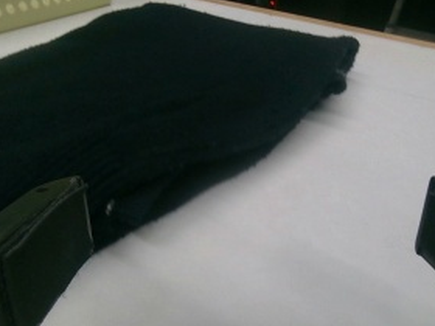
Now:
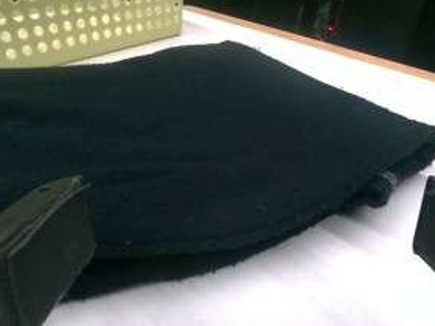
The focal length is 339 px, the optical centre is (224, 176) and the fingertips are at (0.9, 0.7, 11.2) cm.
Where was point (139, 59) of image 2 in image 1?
[80, 31]
